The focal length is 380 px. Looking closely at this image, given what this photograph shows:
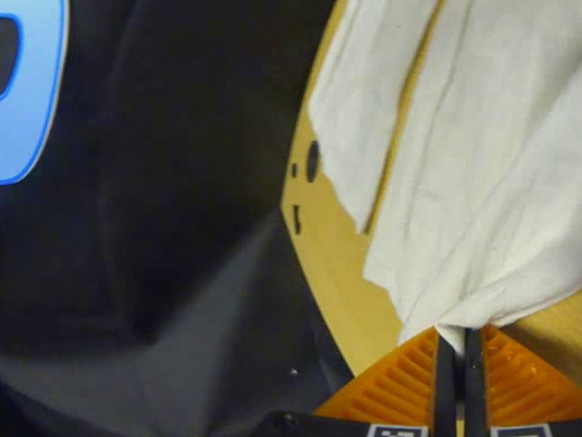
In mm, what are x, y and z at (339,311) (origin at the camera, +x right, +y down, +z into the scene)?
(36, 91, 313)

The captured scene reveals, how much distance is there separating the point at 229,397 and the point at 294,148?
44.6 centimetres

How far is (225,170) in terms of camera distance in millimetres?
519

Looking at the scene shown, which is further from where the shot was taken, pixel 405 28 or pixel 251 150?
pixel 251 150

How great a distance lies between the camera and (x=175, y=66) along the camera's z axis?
0.404m

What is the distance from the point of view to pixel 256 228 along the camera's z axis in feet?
1.980

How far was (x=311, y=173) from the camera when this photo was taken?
1.418 feet

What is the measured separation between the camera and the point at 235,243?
0.590m

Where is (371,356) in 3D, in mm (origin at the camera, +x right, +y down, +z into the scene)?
(47, 113, 247)

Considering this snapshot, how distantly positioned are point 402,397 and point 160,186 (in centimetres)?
45.1

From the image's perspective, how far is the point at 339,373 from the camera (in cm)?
54.8

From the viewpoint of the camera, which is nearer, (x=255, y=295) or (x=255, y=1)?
(x=255, y=1)

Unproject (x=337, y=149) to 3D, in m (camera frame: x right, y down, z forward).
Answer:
(0.040, -0.069, 0.323)

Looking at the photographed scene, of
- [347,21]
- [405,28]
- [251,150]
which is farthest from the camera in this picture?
[251,150]

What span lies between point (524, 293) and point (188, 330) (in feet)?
1.748

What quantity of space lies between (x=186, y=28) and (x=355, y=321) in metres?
0.390

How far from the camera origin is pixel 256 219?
1.963 ft

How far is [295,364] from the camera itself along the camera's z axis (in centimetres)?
56.2

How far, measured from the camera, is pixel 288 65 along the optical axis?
1.536 feet

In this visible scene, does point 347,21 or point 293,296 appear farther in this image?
point 293,296

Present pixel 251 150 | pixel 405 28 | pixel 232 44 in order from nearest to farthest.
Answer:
pixel 405 28, pixel 232 44, pixel 251 150

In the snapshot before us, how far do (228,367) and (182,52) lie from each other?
487mm

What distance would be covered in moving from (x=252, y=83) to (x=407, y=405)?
0.461 m
